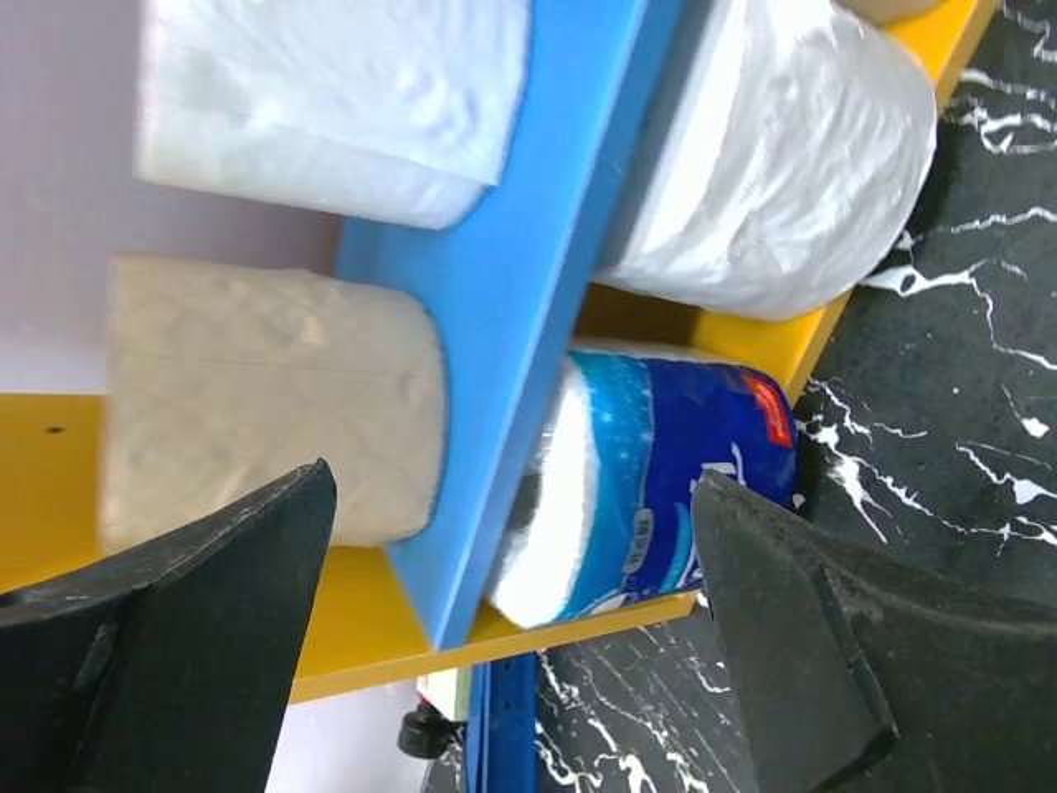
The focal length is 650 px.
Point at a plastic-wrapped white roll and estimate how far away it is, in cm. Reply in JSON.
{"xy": [251, 372], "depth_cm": 19.8}
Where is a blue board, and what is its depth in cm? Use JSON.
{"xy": [501, 280], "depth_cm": 20.8}
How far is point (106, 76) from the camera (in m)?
0.299
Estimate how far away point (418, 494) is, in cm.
23.3
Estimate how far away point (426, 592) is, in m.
0.244
